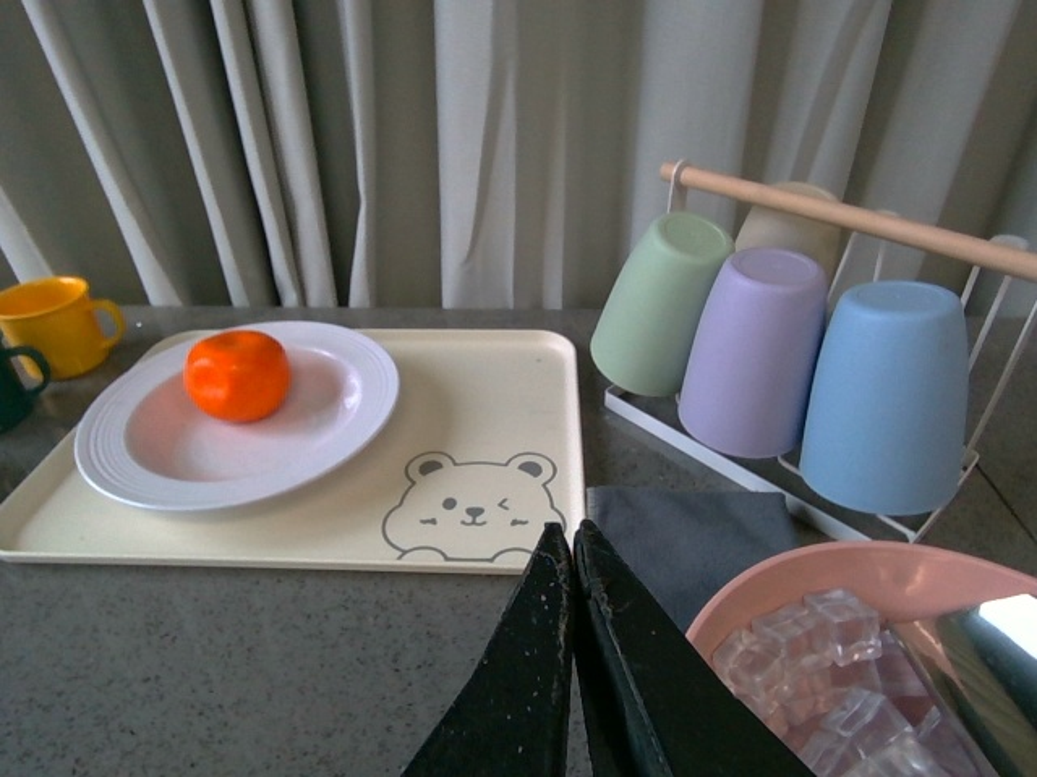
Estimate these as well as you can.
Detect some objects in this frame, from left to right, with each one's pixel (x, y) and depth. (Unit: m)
1. green mug: [15, 399]; 0.504 m
2. yellow mug: [54, 316]; 0.530 m
3. white plate: [143, 442]; 0.448 m
4. orange persimmon: [240, 374]; 0.458 m
5. gray curtain: [300, 152]; 0.562 m
6. beige bear tray: [478, 449]; 0.467 m
7. pastel plastic cup: [642, 339]; 0.408 m
8. dark gray cloth: [684, 547]; 0.368 m
9. pastel plastic cup: [746, 386]; 0.352 m
10. clear ice cube: [757, 672]; 0.245 m
11. pastel plastic cup: [762, 227]; 0.430 m
12. clear ice cube: [853, 627]; 0.254 m
13. clear ice cube: [869, 721]; 0.240 m
14. pastel plastic cup: [885, 423]; 0.312 m
15. pink bowl: [903, 581]; 0.265 m
16. metal scoop: [977, 664]; 0.254 m
17. cup drying rack: [1007, 258]; 0.315 m

